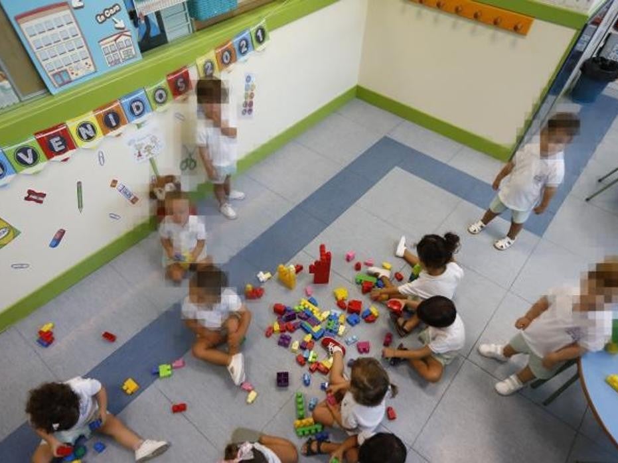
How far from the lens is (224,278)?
2.49 meters

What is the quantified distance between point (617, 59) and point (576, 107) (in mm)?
903

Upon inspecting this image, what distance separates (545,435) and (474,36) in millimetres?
3181

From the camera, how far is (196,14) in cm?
275

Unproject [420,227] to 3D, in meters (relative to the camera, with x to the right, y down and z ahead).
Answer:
(0.96, -0.04, 3.56)

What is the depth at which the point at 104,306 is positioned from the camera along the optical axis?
9.67 ft

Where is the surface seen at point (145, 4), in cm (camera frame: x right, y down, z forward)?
(-96, -134, 242)

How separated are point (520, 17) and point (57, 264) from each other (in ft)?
13.2

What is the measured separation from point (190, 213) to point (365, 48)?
2801 millimetres

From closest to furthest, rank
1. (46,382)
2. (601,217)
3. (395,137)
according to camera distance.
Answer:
(46,382) < (601,217) < (395,137)

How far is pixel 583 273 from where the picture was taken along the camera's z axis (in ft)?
7.08

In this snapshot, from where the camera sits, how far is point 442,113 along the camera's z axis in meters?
4.31

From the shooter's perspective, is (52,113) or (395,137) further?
(395,137)

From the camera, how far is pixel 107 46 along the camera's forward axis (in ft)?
7.79

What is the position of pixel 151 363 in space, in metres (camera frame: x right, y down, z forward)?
(-1.02, 0.85, 2.67)

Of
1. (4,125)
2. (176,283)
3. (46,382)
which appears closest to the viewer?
(4,125)

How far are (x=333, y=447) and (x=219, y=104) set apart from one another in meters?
2.33

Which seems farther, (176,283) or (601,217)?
(601,217)

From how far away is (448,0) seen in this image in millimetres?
3608

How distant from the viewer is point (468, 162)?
164 inches

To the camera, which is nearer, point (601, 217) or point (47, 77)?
point (47, 77)

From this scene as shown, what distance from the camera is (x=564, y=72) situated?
3.58 meters

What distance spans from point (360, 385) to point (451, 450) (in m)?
0.88
